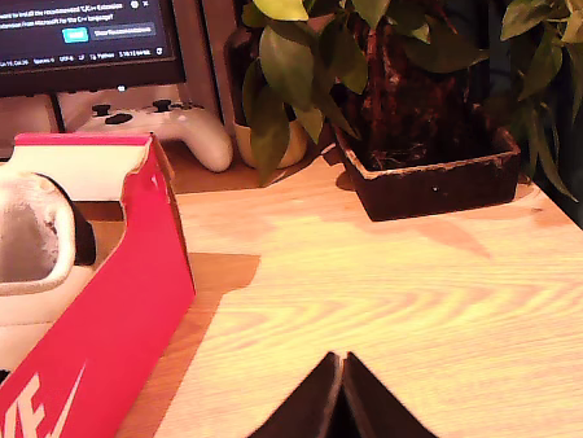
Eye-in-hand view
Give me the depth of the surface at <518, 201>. 17.6 inches.
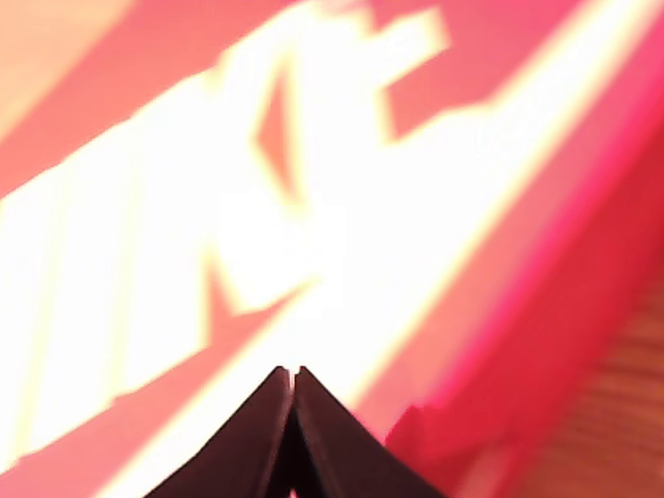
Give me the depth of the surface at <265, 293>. 7.8 inches.
